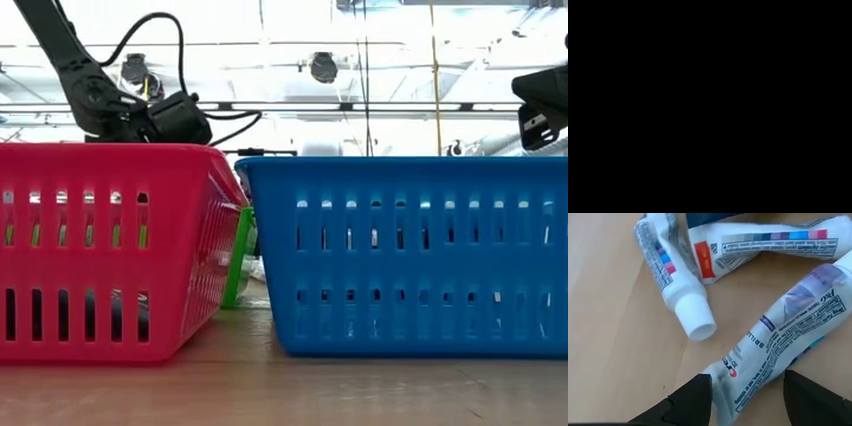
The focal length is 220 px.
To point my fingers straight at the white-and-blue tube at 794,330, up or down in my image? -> The gripper should go up.
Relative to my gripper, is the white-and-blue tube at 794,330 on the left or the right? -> Pretty sure it's right.
